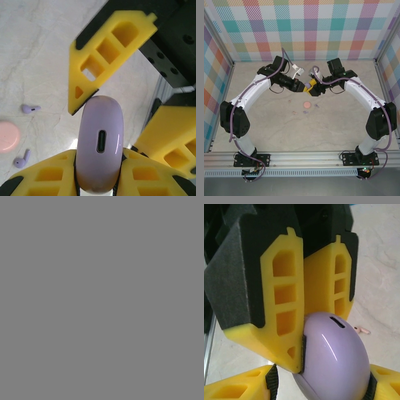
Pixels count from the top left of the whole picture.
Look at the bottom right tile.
fingertip distance (the pink earbud at x=363, y=331) ... 10.2 inches
